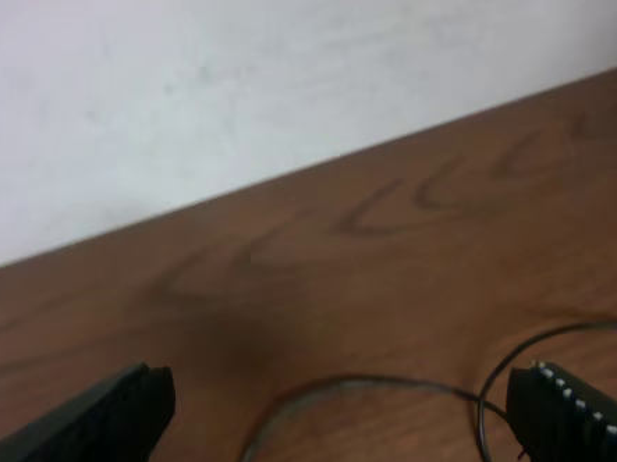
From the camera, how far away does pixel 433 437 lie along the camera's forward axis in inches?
13.56

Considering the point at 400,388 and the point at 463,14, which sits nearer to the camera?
the point at 400,388

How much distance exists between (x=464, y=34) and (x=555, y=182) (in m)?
0.199

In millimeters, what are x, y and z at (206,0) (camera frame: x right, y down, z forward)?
(-83, -189, 375)

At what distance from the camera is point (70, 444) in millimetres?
65

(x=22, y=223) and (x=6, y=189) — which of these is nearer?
(x=6, y=189)

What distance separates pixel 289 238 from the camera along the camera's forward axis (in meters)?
0.484

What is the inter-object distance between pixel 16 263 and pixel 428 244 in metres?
0.431

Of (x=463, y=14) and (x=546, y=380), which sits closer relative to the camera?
(x=546, y=380)

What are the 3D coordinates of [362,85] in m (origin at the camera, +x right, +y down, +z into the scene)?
(0.060, -0.160, 0.495)

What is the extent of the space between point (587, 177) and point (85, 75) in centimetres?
52.7

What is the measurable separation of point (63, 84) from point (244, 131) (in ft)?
0.546

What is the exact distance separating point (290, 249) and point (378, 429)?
0.646 ft

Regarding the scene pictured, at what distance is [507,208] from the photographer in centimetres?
48.5

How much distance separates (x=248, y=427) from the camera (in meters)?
0.364

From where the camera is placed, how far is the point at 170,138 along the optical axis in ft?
1.497

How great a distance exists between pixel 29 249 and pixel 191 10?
302 millimetres

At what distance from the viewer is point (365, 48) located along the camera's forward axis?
0.461 m

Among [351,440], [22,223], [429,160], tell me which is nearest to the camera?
[351,440]

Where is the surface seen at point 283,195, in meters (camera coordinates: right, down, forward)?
(-0.028, -0.041, 0.524)

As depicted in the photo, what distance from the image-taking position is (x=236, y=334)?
16.44 inches

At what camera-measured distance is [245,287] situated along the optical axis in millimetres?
449

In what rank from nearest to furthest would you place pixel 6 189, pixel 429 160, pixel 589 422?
pixel 589 422 → pixel 6 189 → pixel 429 160
